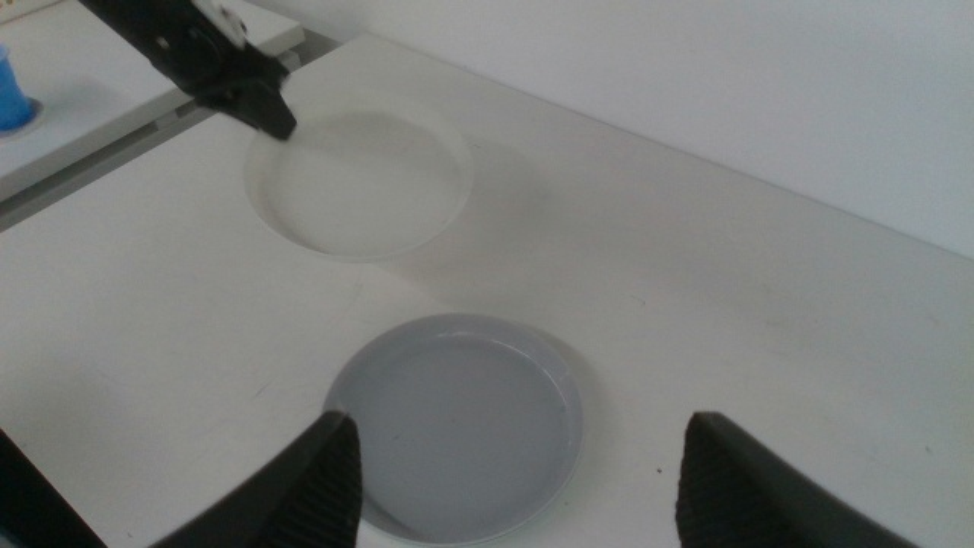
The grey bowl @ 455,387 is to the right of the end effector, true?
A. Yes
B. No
B
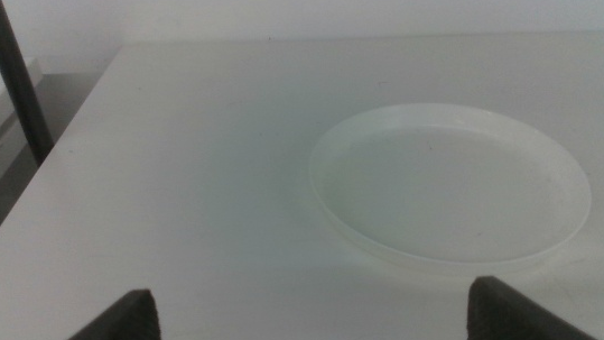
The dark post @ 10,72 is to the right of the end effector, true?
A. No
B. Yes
A
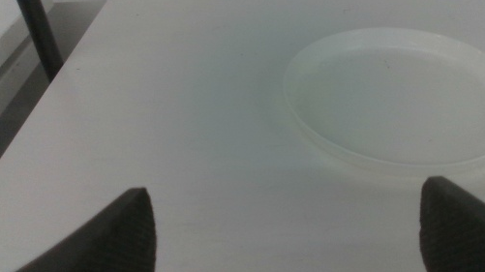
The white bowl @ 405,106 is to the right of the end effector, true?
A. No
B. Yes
B
